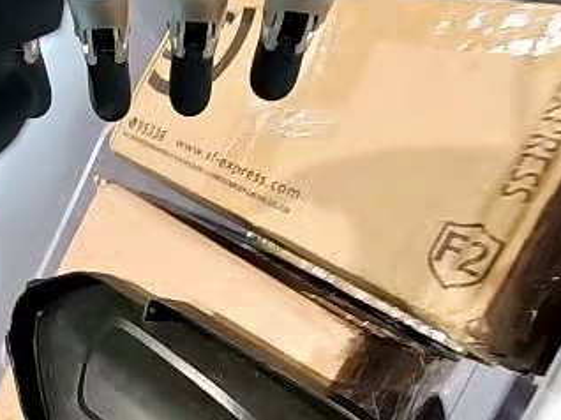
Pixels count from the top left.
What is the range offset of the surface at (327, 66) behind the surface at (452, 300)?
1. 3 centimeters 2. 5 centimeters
2
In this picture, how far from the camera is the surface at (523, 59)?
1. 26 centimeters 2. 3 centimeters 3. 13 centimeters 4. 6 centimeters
1
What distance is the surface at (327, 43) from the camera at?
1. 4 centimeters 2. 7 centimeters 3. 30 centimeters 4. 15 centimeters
3
